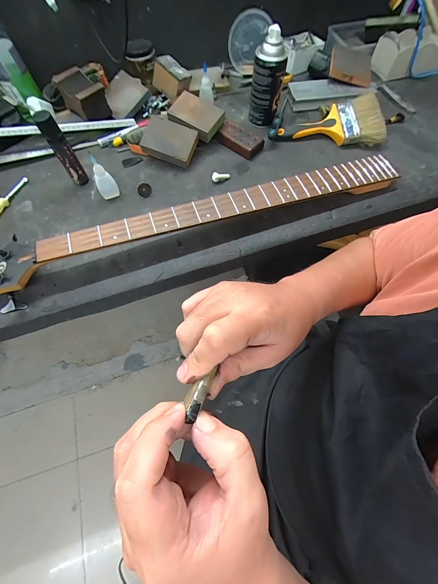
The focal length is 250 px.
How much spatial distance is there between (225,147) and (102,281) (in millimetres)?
388

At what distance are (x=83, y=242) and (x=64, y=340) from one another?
0.86m

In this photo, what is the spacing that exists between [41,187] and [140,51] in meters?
0.42

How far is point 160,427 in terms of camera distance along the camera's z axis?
144 mm

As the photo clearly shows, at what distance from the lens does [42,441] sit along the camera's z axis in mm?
970

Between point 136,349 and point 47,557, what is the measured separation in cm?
71.7

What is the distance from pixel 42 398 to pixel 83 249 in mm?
977

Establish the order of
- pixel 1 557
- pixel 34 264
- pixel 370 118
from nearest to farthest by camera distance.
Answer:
pixel 34 264 < pixel 370 118 < pixel 1 557

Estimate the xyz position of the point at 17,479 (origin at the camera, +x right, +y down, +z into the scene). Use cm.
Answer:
(-75.7, 70.6, 92.2)

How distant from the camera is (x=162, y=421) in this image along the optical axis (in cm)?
14.7

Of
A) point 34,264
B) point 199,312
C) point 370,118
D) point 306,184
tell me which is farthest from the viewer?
point 370,118

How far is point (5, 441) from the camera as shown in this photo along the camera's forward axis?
97.3cm

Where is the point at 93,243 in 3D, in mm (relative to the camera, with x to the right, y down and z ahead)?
(-195, -76, 382)

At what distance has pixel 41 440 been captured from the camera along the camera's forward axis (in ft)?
3.19

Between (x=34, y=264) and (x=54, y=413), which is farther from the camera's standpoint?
(x=54, y=413)

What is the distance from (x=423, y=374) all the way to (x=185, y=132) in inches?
21.09

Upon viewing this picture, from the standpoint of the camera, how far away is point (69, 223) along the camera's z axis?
1.517 feet

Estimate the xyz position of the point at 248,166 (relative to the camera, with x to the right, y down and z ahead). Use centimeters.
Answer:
(6.2, -25.9, 50.8)

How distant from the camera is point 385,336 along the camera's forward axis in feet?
0.81

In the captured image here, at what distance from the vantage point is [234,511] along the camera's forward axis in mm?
141

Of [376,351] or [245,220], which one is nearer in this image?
[376,351]

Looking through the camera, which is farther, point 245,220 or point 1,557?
point 1,557

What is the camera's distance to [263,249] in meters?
0.44
